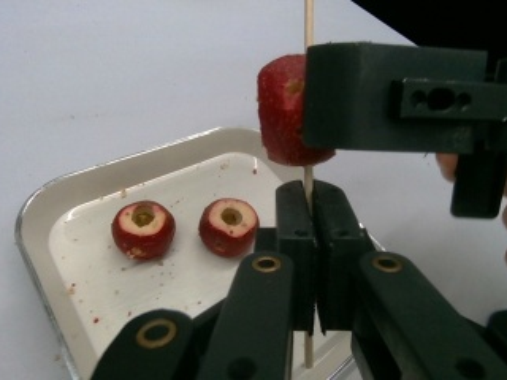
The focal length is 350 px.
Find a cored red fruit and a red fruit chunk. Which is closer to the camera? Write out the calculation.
Cored red fruit: pixel (230, 220), depth ≈ 18.4 cm
Red fruit chunk: pixel (281, 78), depth ≈ 7.6 cm
Compare the depths: 7.6 < 18.4
Closer to the camera: red fruit chunk
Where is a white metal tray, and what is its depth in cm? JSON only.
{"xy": [99, 288], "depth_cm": 15.7}
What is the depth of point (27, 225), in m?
0.15
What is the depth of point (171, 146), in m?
0.20
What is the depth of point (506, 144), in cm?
7.9
